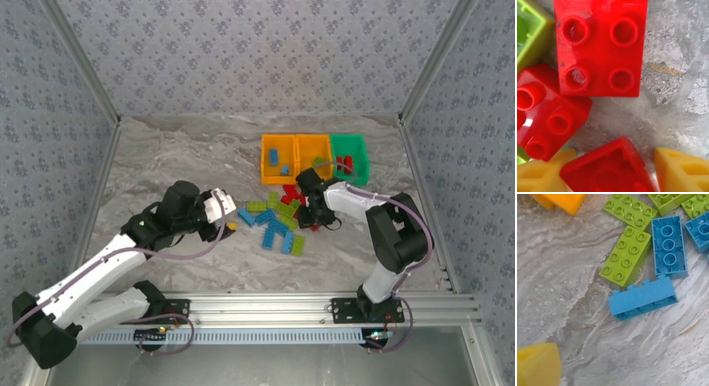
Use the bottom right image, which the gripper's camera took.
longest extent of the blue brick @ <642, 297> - 6 centimeters
